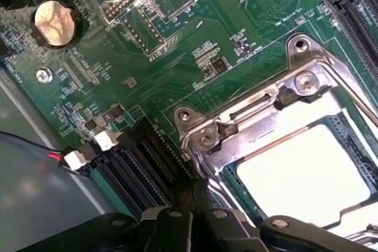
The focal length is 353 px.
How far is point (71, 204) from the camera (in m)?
0.17
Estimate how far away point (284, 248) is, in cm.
9.6
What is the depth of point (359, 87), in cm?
13.3
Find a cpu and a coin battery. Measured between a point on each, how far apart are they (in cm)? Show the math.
Cpu: pixel (305, 170), depth ≈ 14.4 cm
Coin battery: pixel (52, 22), depth ≈ 15.5 cm
Offset in the image plane ≈ 12.4 cm
Depth offset = 15.5 - 14.4 = 1.1 cm
Straight-line distance = sqrt(offset in the image plane^2 + depth offset^2) = sqrt(12.4^2 + 1.1^2) = 12.4 cm
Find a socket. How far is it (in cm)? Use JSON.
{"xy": [313, 154], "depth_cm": 14.1}
